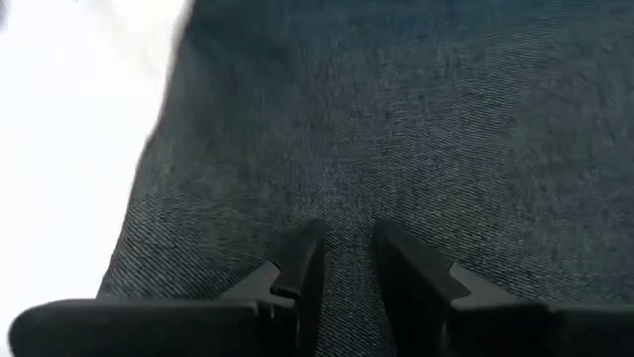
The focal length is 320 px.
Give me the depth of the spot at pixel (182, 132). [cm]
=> Roughly 12.2 cm from the viewpoint.
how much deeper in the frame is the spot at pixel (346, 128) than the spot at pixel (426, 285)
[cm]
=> Approximately 5.8 cm.
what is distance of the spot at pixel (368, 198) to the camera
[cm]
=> 11.1 cm or so.
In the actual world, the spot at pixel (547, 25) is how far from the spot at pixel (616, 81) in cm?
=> 3.8 cm or so.
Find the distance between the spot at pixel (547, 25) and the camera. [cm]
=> It's roughly 14.1 cm from the lens.
